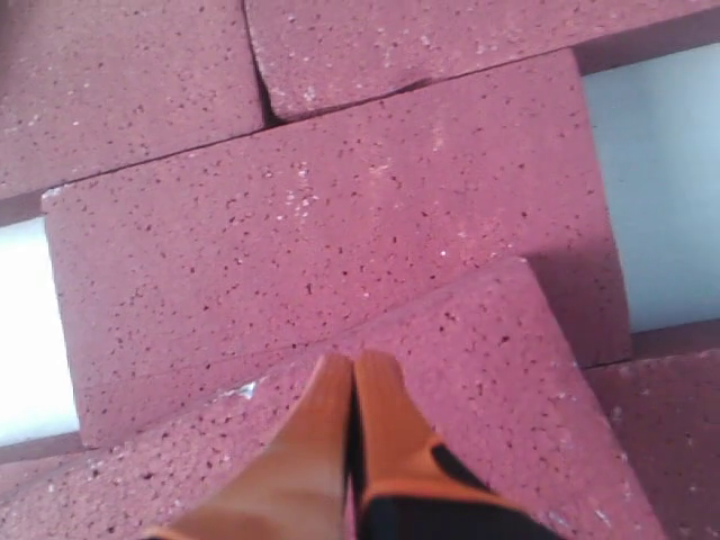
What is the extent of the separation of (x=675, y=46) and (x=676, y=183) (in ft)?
0.190

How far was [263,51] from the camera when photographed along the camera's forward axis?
9.22 inches

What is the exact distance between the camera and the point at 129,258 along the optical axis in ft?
0.805

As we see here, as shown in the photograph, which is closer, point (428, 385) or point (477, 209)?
point (428, 385)

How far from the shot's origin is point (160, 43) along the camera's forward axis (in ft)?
0.800

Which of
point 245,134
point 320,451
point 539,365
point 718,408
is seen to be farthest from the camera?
point 245,134

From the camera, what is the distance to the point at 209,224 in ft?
0.781

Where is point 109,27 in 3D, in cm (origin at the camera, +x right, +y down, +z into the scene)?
(-11.1, -9.7, 24.9)

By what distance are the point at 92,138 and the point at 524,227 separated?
191 millimetres

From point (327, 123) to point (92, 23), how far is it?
0.120 meters

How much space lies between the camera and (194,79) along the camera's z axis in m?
0.240

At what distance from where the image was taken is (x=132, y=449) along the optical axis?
187 mm

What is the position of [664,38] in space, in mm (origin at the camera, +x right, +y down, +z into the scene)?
(121, -82, 222)

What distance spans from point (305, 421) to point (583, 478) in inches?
4.27

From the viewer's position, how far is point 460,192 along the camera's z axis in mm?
216

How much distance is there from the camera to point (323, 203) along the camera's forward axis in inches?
8.97

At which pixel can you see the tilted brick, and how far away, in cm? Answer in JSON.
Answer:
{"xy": [474, 383], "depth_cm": 16.5}

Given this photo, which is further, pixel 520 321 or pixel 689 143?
pixel 689 143
